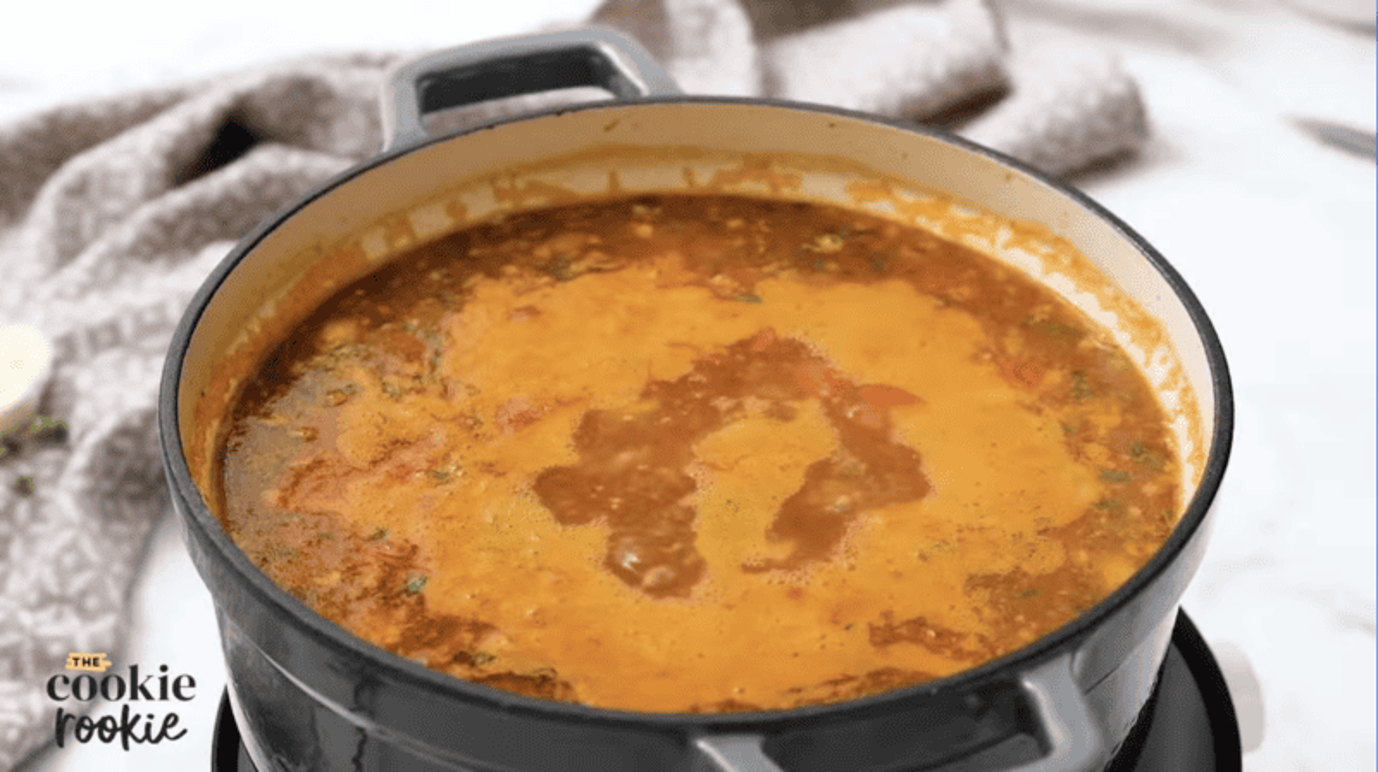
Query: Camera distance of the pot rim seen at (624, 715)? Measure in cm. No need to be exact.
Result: about 42 centimeters
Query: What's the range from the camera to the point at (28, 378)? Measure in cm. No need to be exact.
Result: about 70 centimeters
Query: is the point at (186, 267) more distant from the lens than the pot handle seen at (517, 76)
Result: yes
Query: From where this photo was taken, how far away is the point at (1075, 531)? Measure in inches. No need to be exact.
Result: about 20 inches
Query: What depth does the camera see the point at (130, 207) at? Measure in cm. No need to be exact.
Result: about 78 centimeters
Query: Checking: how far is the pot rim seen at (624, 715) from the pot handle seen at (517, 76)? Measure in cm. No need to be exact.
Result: about 26 centimeters
